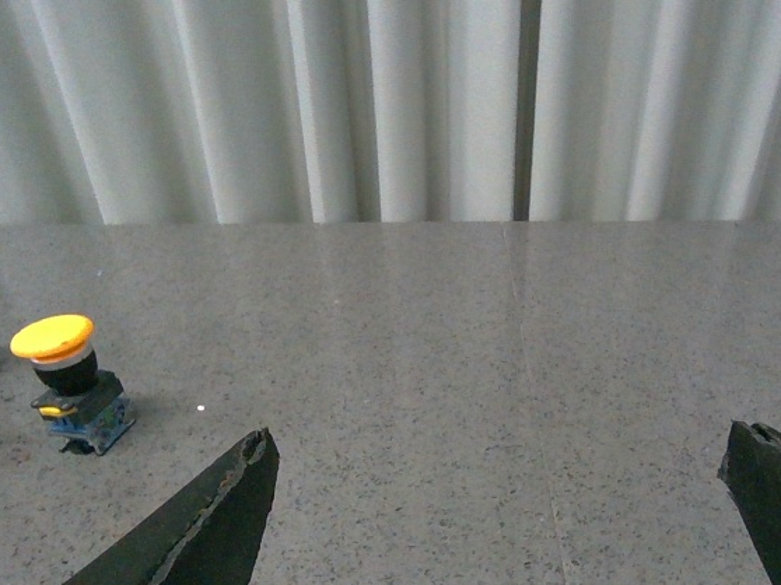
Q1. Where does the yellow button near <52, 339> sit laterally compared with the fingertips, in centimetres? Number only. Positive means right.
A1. -21.7

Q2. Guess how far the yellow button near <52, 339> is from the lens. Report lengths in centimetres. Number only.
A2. 29.7

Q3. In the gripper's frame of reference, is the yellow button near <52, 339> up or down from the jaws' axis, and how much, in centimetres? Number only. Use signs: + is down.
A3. 8.9

